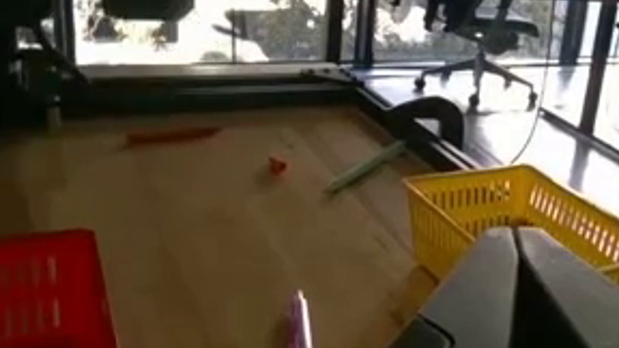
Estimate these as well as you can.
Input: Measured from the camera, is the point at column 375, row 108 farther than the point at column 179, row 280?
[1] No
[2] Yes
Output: [2] Yes
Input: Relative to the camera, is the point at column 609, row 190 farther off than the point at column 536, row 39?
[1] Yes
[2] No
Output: [2] No
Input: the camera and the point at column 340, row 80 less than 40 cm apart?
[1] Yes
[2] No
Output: [2] No
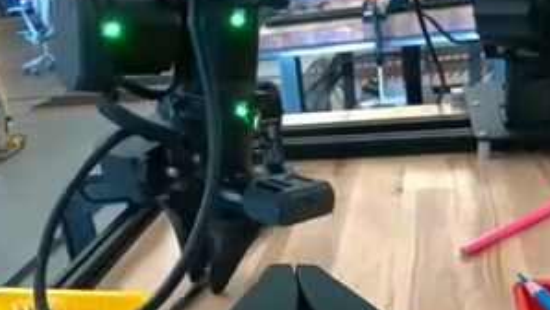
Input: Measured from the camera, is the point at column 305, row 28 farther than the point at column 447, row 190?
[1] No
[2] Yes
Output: [2] Yes
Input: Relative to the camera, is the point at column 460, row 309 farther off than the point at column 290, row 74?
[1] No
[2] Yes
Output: [1] No
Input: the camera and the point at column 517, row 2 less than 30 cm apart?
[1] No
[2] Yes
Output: [1] No
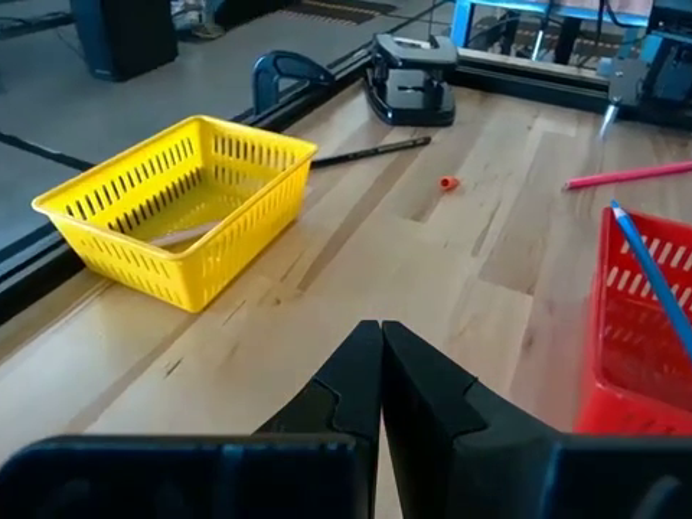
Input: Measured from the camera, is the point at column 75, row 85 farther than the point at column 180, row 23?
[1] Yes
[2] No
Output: [2] No
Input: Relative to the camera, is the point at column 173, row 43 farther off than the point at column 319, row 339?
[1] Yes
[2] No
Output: [1] Yes
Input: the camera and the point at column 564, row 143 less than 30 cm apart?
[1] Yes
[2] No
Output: [2] No
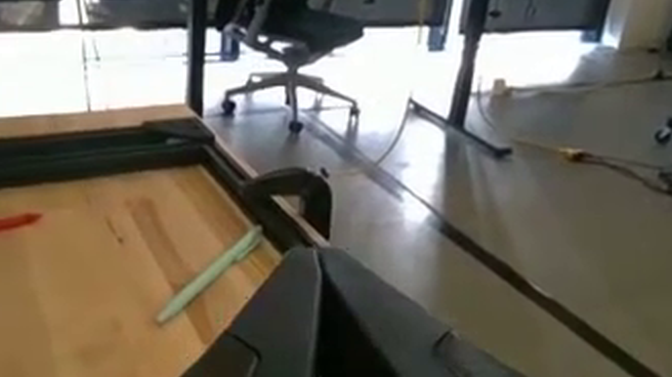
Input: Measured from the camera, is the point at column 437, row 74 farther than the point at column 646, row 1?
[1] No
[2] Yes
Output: [1] No
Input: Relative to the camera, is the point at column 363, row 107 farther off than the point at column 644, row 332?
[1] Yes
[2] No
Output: [1] Yes
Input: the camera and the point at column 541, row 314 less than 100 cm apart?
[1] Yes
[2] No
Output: [2] No
